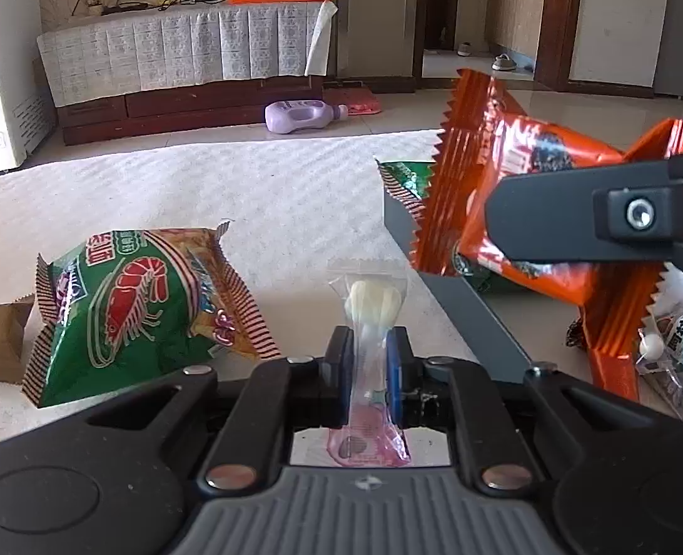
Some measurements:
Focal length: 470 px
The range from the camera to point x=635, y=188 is 7.0 cm.
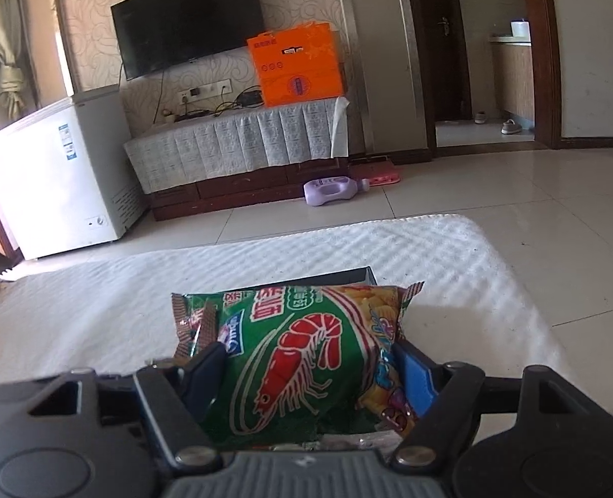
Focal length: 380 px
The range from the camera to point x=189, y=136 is 183.0 cm.
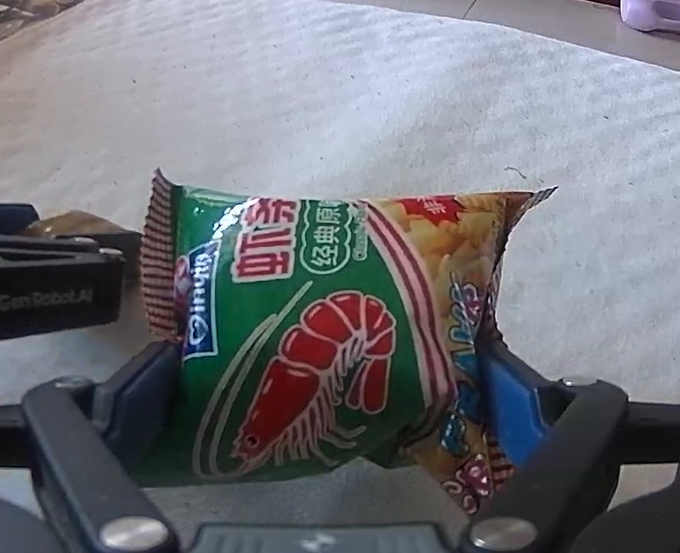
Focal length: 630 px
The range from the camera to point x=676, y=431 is 8.5 cm.
